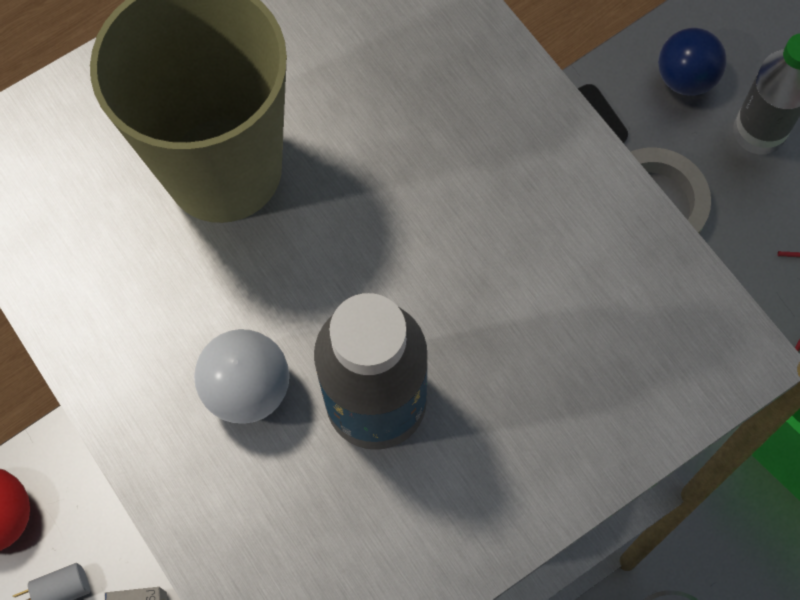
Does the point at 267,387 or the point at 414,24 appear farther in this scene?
the point at 414,24

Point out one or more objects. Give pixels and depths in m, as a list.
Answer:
- cup [198, 97]: 0.632 m

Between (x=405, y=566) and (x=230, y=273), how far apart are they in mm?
165

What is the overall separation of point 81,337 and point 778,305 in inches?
31.60

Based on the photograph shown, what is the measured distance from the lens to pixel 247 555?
57.9cm

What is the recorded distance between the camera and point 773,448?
1131 millimetres

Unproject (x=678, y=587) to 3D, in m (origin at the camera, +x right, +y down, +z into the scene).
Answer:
(0.247, 0.255, 1.142)

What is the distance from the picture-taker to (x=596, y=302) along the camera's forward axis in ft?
2.028

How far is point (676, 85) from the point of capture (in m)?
1.276

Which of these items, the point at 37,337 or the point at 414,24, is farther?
the point at 414,24

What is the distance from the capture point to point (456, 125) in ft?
2.139

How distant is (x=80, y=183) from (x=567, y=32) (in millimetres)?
1791

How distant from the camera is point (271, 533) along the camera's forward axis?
22.92 inches

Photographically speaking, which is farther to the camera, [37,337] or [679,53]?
[679,53]

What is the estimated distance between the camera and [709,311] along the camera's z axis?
0.616 m

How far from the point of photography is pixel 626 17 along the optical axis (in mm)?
2331

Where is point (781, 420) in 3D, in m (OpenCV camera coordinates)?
(0.195, 0.062, 0.660)

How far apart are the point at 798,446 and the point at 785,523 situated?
0.356 feet
